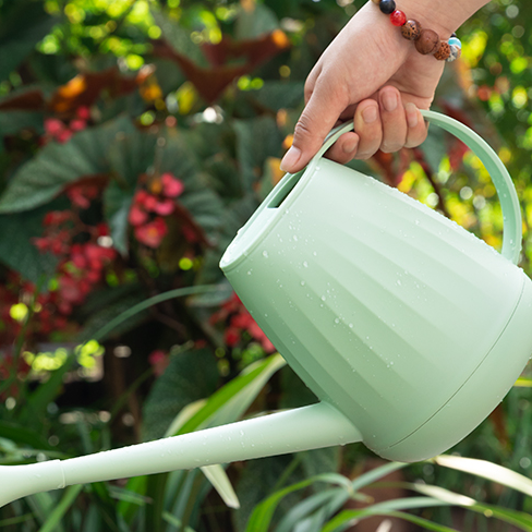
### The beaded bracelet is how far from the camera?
74.6 centimeters

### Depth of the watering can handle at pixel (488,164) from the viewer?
75.2 centimeters

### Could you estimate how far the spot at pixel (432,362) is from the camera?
67.1 centimeters

